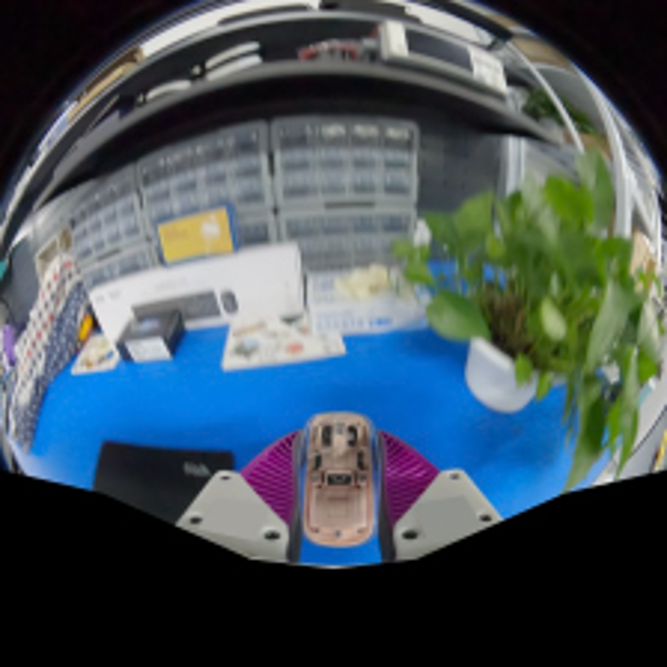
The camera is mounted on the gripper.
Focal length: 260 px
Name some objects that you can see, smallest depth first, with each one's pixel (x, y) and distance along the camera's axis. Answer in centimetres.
- black mouse pad: [162, 483], 23.1 cm
- yellow card: [209, 233], 39.7 cm
- small black box: [150, 337], 40.1 cm
- white paper card: [150, 349], 40.9 cm
- white paper card: [251, 343], 45.5 cm
- white electronic device: [251, 281], 46.3 cm

